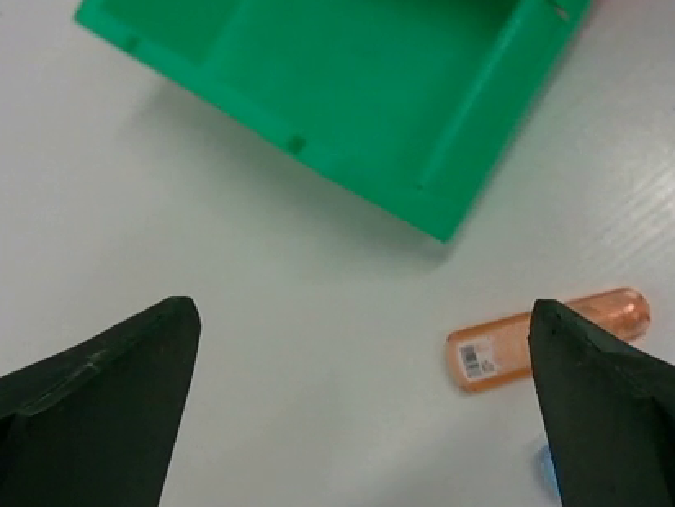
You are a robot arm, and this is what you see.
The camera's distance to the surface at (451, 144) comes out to 24.9cm.
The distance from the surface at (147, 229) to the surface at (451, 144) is 18.0cm.
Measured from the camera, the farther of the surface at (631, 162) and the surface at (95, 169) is the surface at (95, 169).
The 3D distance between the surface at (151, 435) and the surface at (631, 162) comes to 22.3cm.
